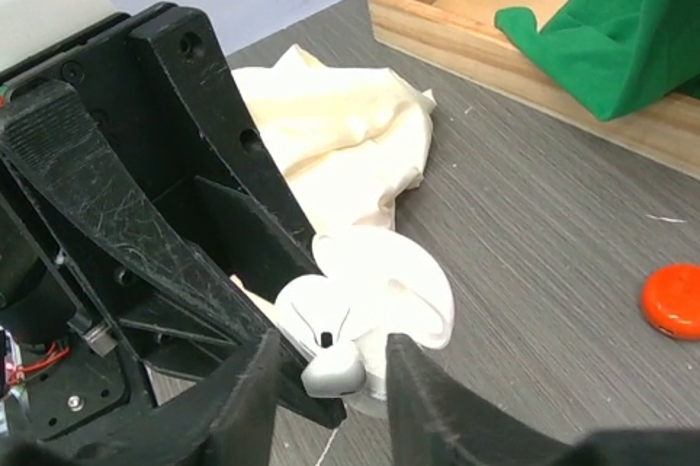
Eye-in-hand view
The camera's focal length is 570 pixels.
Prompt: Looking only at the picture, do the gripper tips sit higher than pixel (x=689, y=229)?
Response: no

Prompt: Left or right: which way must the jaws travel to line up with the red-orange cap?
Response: right

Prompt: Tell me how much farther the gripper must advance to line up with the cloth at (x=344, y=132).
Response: approx. 28.2 centimetres

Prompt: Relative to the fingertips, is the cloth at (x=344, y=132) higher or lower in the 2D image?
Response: higher

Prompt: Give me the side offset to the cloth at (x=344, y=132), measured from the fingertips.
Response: right by 0.6 centimetres

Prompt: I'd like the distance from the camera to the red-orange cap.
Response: approx. 34.0 centimetres

